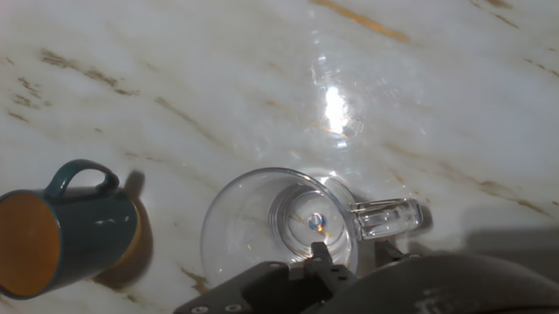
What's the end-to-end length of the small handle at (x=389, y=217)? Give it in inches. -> 2.2 inches
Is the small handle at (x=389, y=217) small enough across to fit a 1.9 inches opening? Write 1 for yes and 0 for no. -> 1
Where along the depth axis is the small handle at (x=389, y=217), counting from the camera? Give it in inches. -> 12.3 inches
